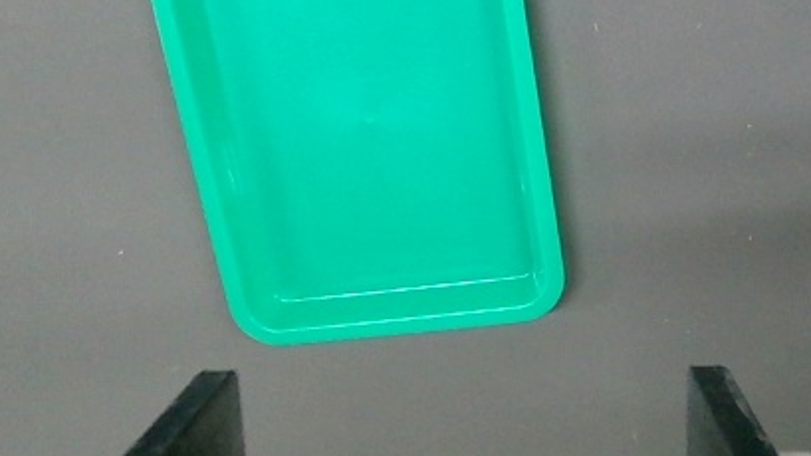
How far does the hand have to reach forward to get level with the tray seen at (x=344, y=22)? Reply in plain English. The approach-axis offset between the TCP and the tray seen at (x=344, y=22) is 41.4 centimetres.
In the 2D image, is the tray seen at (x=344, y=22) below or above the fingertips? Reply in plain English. The tray seen at (x=344, y=22) appears above the fingertips in the 2D image.
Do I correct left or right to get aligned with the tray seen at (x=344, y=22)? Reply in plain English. Measured against the claw, the tray seen at (x=344, y=22) lies left.
